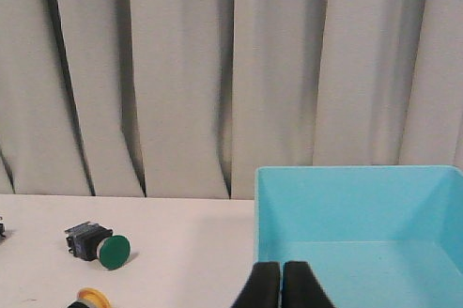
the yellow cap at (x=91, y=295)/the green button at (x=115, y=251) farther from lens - The green button
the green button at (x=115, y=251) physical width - 3.2 cm
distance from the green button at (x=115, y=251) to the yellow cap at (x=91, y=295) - 9.6 cm
